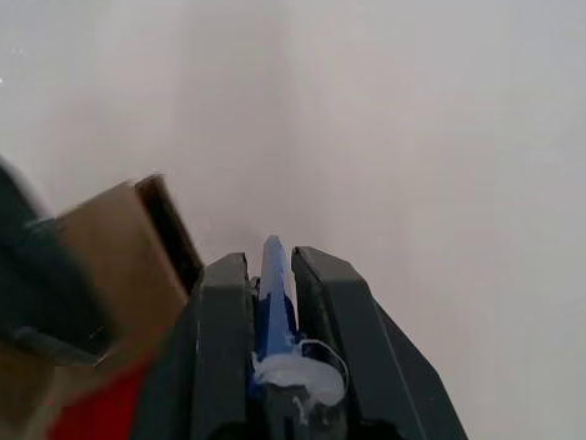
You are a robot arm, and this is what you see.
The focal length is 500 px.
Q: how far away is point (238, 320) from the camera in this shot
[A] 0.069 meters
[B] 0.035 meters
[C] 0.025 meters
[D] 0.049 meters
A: [A]
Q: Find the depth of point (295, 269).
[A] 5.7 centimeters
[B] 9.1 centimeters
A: [B]
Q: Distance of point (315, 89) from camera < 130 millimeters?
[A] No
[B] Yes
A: [A]
